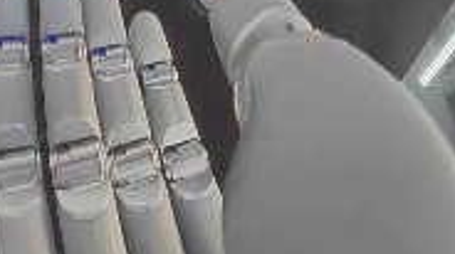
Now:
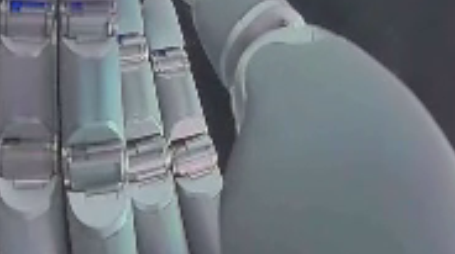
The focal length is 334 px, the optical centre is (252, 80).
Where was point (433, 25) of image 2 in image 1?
out of view
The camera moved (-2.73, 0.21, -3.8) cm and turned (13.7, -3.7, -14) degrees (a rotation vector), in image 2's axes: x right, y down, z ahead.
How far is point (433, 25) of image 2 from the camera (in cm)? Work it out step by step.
Match in image 1: out of view, so can't triangulate
Depth by eye ≈ 87.6 cm
